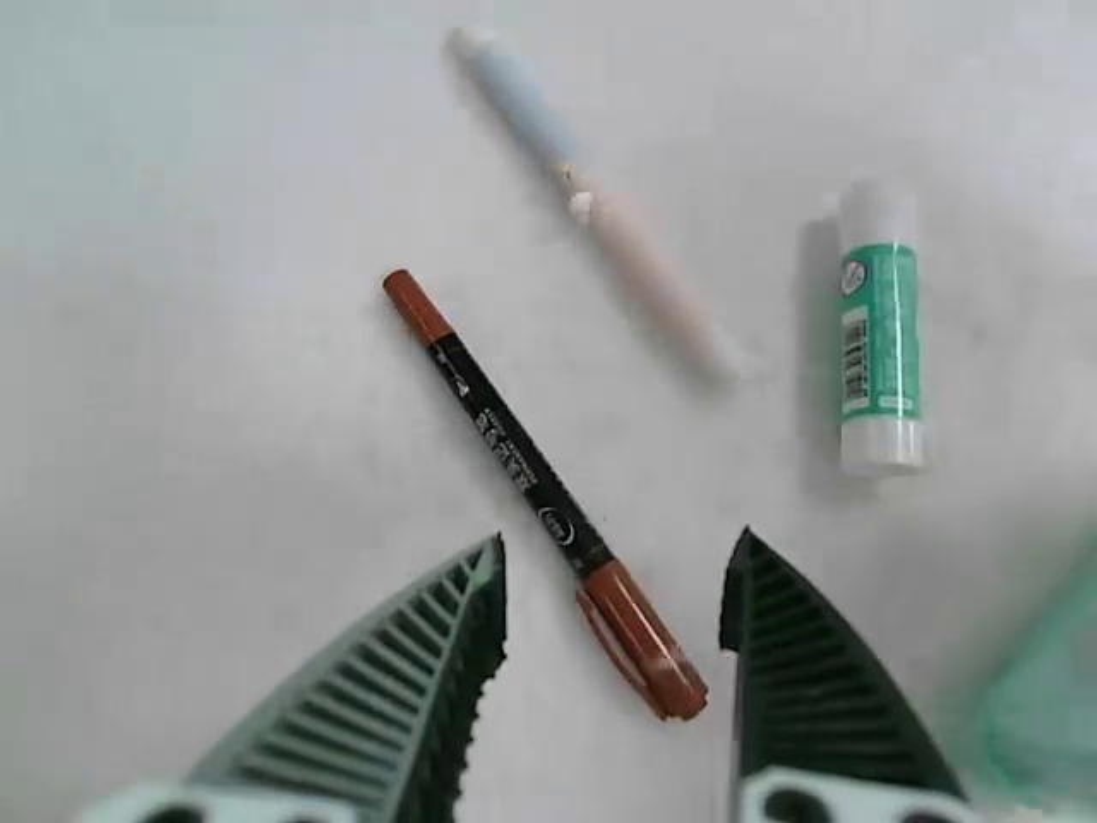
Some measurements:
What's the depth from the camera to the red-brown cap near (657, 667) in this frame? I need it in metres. About 0.197 metres.
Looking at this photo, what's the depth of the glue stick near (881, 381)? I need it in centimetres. It's about 20.9 centimetres away.
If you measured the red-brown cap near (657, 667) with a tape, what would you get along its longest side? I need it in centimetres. Somewhere around 4.3 centimetres.
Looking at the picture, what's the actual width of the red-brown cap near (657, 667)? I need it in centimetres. That'd be about 1.6 centimetres.
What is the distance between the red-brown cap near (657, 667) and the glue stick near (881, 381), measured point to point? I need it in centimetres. It comes to 9.7 centimetres.
